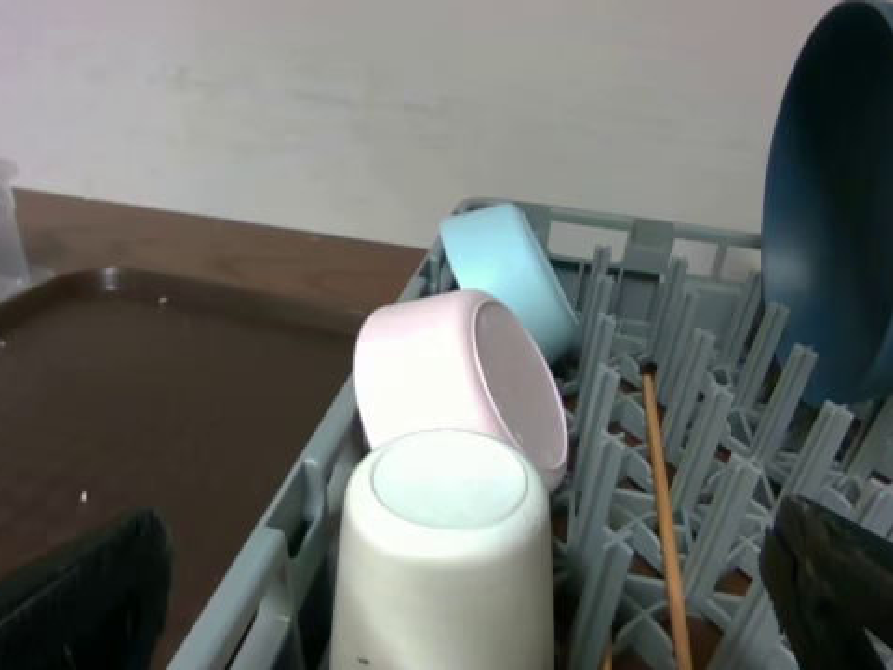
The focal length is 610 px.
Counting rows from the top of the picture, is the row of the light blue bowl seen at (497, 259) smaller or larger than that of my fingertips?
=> Smaller.
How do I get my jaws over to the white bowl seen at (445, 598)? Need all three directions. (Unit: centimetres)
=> 0.3 centimetres left, 4.8 centimetres down and 3.4 centimetres forward.
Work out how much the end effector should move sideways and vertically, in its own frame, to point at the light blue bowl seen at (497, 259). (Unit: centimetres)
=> 2.0 centimetres right and 3.2 centimetres down.
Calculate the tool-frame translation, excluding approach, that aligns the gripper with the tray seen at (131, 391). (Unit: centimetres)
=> 21.4 centimetres left and 12.6 centimetres down.
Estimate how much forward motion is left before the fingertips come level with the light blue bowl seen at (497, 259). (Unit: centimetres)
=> Approx. 25.2 centimetres.
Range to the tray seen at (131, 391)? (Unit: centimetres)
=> Approx. 39.0 centimetres.
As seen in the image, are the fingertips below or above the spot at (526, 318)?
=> Below.
